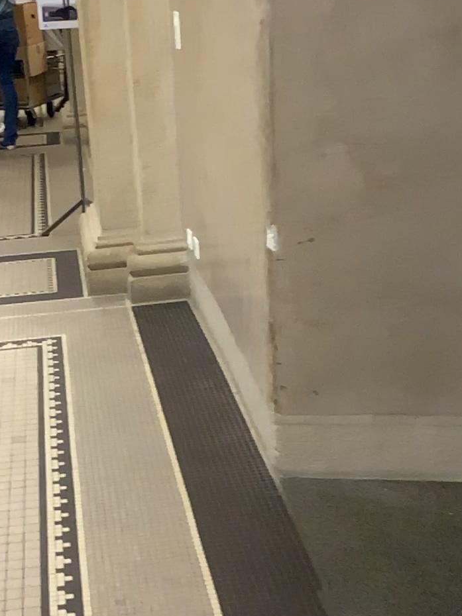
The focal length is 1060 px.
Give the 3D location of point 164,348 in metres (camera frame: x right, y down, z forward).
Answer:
(-0.26, 0.16, 4.10)

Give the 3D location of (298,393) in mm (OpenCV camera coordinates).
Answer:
(190, 242, 3019)

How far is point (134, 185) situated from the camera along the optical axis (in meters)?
4.70

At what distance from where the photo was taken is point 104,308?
4613mm

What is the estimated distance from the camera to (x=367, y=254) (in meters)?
2.86

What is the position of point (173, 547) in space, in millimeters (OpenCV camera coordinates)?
(-149, 626, 2758)

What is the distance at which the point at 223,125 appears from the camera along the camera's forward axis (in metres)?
3.28

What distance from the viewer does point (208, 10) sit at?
3.52 metres

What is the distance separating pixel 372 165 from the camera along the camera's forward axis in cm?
277

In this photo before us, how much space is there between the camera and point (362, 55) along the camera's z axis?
8.81 ft

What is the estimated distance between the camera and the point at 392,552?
2687 mm

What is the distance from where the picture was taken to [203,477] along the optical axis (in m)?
3.09
